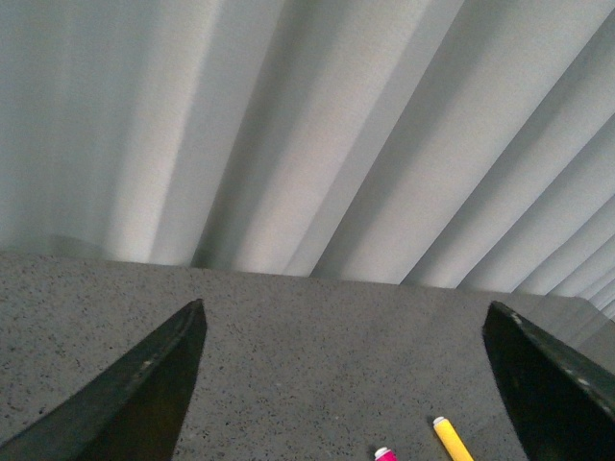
<question>What's farther from the viewpoint: the spot at column 34, row 356 or the spot at column 479, row 80? Reply in plain English.</question>
<answer>Comparing how far the spot at column 34, row 356 and the spot at column 479, row 80 are from the camera, the farther is the spot at column 479, row 80.</answer>
<question>Tell me by how much the spot at column 415, row 322 is farther from the camera than the spot at column 154, row 423. Use centimetres. Reply in plain English.</question>
<answer>Compared with the spot at column 154, row 423, the spot at column 415, row 322 is farther from the lens by 44.6 cm.</answer>
<question>Which sits in front relative to the camera, the spot at column 521, row 333 or the spot at column 497, row 150? Reply in plain English.</question>
<answer>Of the spot at column 521, row 333 and the spot at column 497, row 150, the camera is closer to the spot at column 521, row 333.</answer>
<question>please estimate depth for the spot at column 128, row 238
Use centimetres. Reply in plain English.</question>
<answer>In camera coordinates, the spot at column 128, row 238 has a depth of 38.2 cm.</answer>
